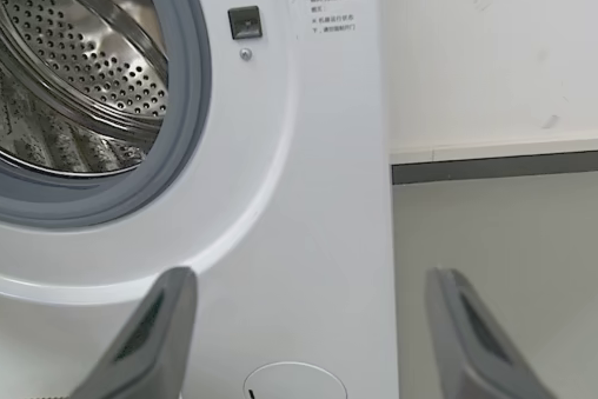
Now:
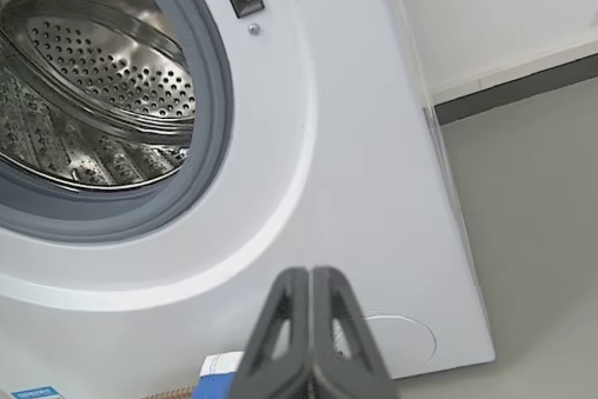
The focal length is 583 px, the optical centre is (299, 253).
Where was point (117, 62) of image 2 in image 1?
[85, 43]
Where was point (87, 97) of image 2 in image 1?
[46, 70]
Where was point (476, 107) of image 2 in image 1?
[424, 176]
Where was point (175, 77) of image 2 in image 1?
[143, 73]
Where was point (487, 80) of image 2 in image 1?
[442, 154]
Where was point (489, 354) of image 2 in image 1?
out of view
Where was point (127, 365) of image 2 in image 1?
[23, 358]
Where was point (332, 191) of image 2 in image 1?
[284, 229]
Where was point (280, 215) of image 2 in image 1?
[226, 241]
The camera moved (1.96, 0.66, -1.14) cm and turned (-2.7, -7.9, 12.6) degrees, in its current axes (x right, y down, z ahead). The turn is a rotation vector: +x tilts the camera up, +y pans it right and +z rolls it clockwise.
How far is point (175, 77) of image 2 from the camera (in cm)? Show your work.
Same point in image 1: (143, 73)
Lens distortion: small
With the camera's turn undone = (143, 73) rotated by (2.7, 7.9, -12.6) degrees = (187, 78)
Parallax in x = 187 - 175 = 12 px
Pixels from centre = 187 - 299 = -112 px
Depth = (focal length * move right - pixels from centre * move ahead) / parallax = (583 * 1.96 - (-112) * (-1.14)) / 12 = (1142.68 - 127.68) / 12 = 1015 / 12 = 84.6 cm
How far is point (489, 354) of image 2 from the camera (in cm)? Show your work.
Same point in image 1: out of view, so can't triangulate
Depth by eye ≈ 65.0 cm
